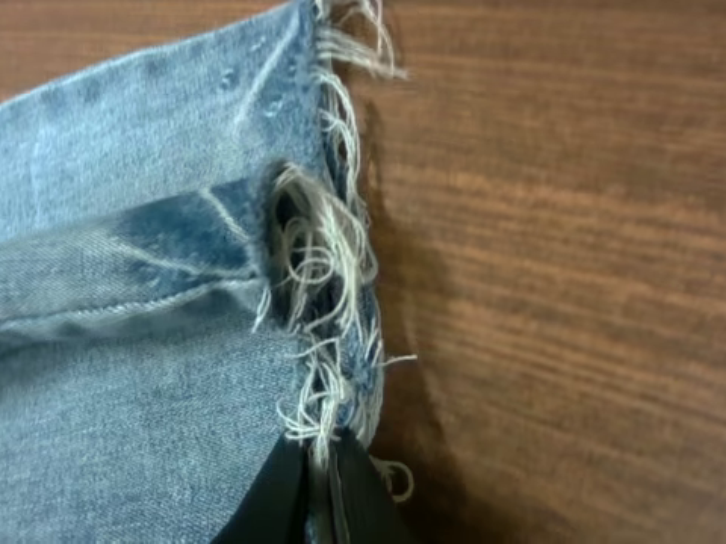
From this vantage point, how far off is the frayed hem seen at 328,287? about 108 mm
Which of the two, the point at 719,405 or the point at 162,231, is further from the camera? the point at 162,231
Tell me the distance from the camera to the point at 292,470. about 72 mm
